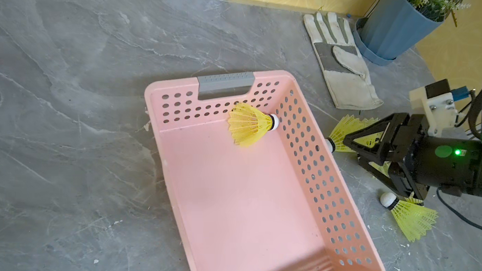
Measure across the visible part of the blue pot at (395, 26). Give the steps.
True size ≈ 11.6 cm
Edge pixels: (372, 12), (411, 46)
Size in the image = √((411 − 372)² + (46 − 12)²) = 52 px
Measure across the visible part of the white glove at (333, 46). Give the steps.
True size ≈ 25.4 cm
Edge pixels: (318, 12), (361, 109)
Size in the image = √((361 − 318)² + (109 − 12)²) = 106 px
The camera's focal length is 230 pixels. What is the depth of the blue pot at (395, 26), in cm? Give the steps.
Distance from the camera = focal length × true size / size in the image = 230 × 11.6 / 52 = 51.3 cm
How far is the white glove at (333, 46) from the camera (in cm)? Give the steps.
Distance from the camera = focal length × true size / size in the image = 230 × 25.4 / 106 = 55.1 cm
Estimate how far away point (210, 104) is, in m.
0.32
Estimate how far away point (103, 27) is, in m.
0.36
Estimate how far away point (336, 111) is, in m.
0.47
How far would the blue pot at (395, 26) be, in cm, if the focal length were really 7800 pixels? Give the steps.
Distance from the camera = focal length × true size / size in the image = 7800 × 11.6 / 52 = 1740.0 cm
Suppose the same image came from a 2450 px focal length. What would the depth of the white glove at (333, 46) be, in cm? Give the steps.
Distance from the camera = focal length × true size / size in the image = 2450 × 25.4 / 106 = 587.1 cm
